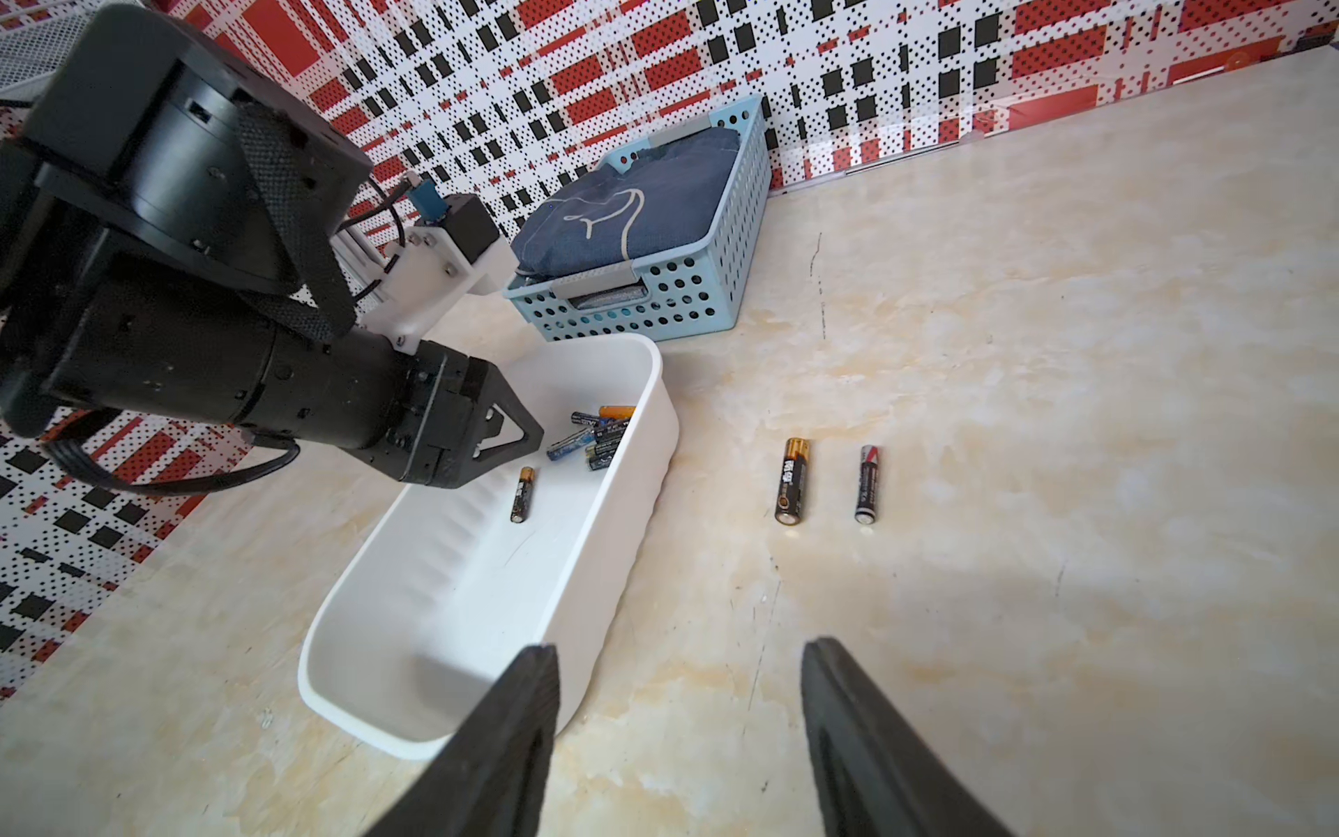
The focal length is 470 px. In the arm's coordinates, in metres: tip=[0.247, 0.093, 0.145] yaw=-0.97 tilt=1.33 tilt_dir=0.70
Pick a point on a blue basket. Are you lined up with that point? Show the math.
Blue basket: at (676, 294)
Going straight down, the gripper lands at: (807, 823)
Offset right in the picture ~ -0.033 m
Offset up in the picture ~ 0.310 m
Picture right, in the arm's axes = (cos(yaw), sin(yaw)) = (cos(-0.97), sin(-0.97)) = (0.565, -0.825)
Picture up, in the arm's axes = (-sin(yaw), cos(yaw)) = (0.825, 0.565)
Move = offset right * picture right + offset up * picture up = -0.033 * (0.565, -0.825) + 0.310 * (0.825, 0.565) = (0.237, 0.202) m
New position = tip + move = (0.247, 0.093) + (0.237, 0.202) = (0.484, 0.295) m
Distance to move = sqrt(0.237**2 + 0.202**2) = 0.311 m
Lined up (within 0.02 m)? 0.311 >= 0.02, so no
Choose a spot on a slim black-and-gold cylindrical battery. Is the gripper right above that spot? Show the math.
Slim black-and-gold cylindrical battery: at (797, 448)
Going straight down, the gripper lands at: (807, 823)
Offset right in the picture ~ 0.030 m, after correcting for the viewing angle (in raw pixels, the point is left of the landing spot)
Offset up in the picture ~ 0.159 m
Picture right, in the arm's axes = (cos(yaw), sin(yaw)) = (cos(-0.97), sin(-0.97)) = (0.565, -0.825)
Picture up, in the arm's axes = (-sin(yaw), cos(yaw)) = (0.825, 0.565)
Move = offset right * picture right + offset up * picture up = 0.030 * (0.565, -0.825) + 0.159 * (0.825, 0.565) = (0.148, 0.065) m
New position = tip + move = (0.247, 0.093) + (0.148, 0.065) = (0.395, 0.158) m
Distance to move = sqrt(0.148**2 + 0.065**2) = 0.162 m
Lined up (within 0.02 m)? 0.162 >= 0.02, so no
